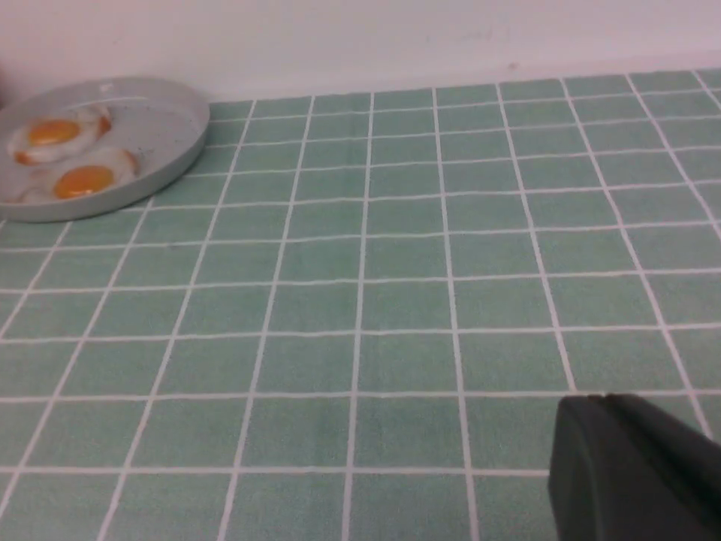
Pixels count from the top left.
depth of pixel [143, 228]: 42.7 cm
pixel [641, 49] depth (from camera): 54.6 cm
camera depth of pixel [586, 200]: 41.4 cm
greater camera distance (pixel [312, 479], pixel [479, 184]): Pixel [479, 184]
